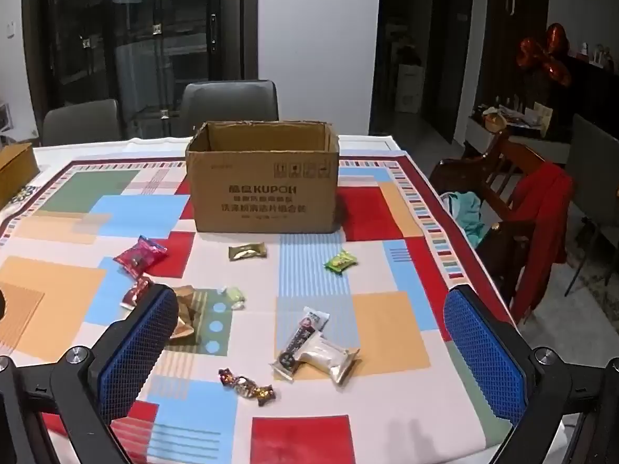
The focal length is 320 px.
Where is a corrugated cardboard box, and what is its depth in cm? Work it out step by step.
Position in the image: (258, 177)
Endpoints: (188, 177), (337, 177)
Size in pixels = 337 - 188 = 149 px
True size: about 22.9 cm
Depth = focal length * true size / size in pixels = 320 * 22.9 / 149 = 49.2 cm
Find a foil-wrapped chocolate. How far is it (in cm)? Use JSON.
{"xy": [247, 388], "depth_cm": 28.5}
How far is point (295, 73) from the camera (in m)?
1.58
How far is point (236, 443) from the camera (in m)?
0.24
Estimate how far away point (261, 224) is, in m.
0.53
